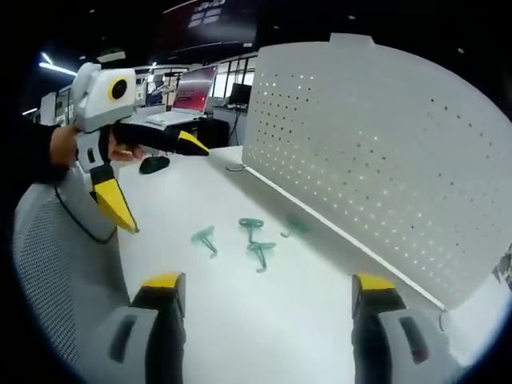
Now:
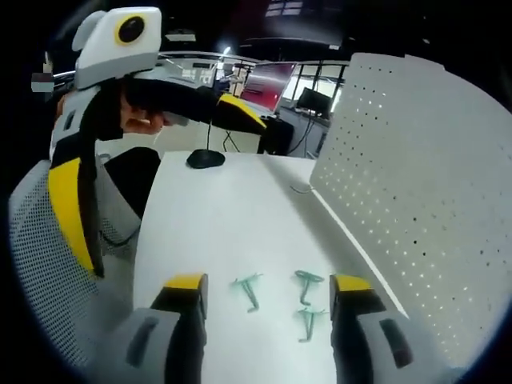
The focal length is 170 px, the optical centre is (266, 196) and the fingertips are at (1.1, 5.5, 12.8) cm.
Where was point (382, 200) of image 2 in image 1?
[313, 162]
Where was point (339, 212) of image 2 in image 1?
[274, 179]
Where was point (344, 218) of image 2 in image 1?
[279, 182]
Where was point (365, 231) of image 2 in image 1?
[300, 188]
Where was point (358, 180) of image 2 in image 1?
[286, 151]
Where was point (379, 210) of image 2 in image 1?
[310, 170]
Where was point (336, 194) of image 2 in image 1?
[269, 167]
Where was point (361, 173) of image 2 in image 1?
[288, 145]
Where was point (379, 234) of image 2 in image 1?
[311, 186]
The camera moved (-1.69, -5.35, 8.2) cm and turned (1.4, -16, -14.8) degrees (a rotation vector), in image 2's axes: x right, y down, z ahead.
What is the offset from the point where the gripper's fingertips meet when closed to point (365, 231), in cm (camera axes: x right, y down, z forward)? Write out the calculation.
Match in image 1: (300, 188)
Lens distortion: too large to triangulate
Depth by eye ≈ 27.6 cm
Right of the camera ≈ 18.6 cm
Down from the camera ≈ 6.7 cm
Offset = (right, down, depth) - fingertips = (18.6, 6.7, 27.6) - (1.1, 5.5, 12.8) = (17.5, 1.2, 14.8) cm
Between the fingers? no
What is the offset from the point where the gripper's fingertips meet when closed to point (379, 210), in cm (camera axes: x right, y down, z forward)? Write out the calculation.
Match in image 1: (310, 170)
Lens distortion: too large to triangulate
Depth by eye ≈ 24.8 cm
Right of the camera ≈ 19.7 cm
Down from the camera ≈ 2.4 cm
Offset = (right, down, depth) - fingertips = (19.7, 2.4, 24.8) - (1.1, 5.5, 12.8) = (18.6, -3.1, 12.0) cm
Between the fingers? no
